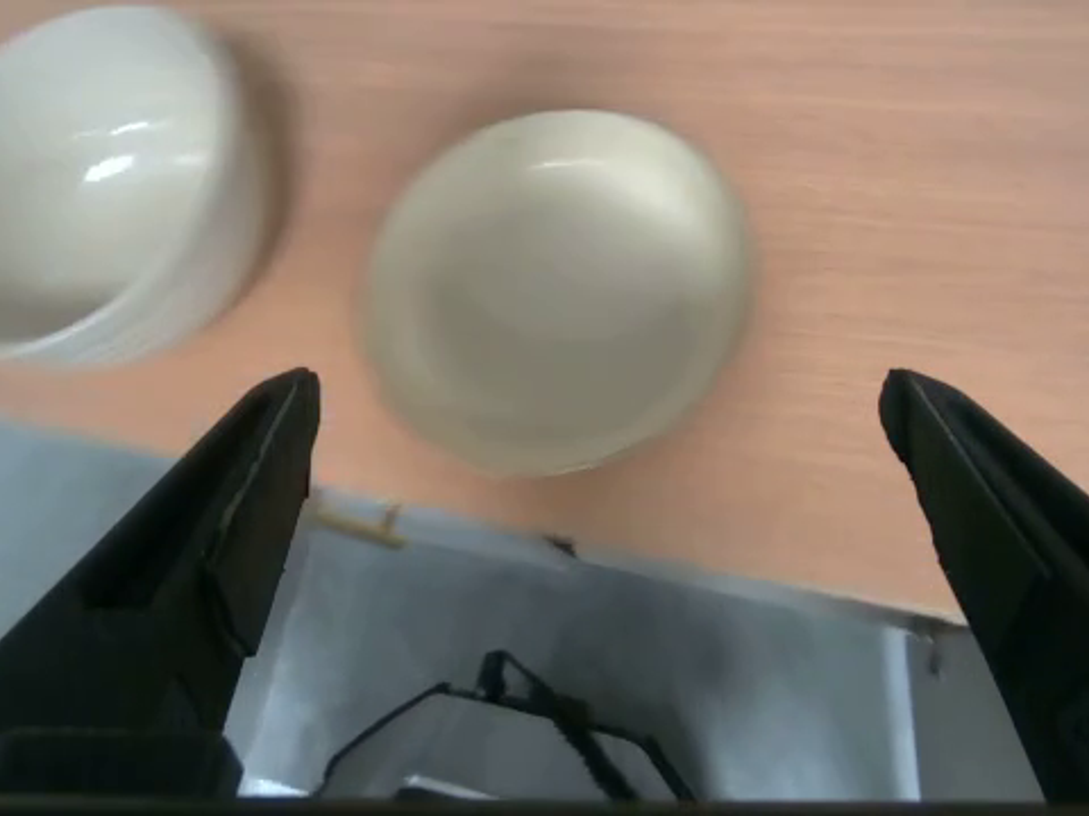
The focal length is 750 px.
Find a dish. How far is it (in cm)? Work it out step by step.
Position in the image: (554, 286)
Endpoints: (440, 444), (673, 134)
Apparent size = sqrt((673 - 440)^2 + (444 - 134)^2) = 388 px
True size: about 15.4 cm
Depth = focal length * true size / apparent size = 750 * 15.4 / 388 = 29.8 cm
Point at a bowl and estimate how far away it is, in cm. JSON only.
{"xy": [66, 184], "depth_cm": 33.4}
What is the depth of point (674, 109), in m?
0.321
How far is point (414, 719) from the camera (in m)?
1.009
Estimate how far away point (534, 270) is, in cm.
30.3
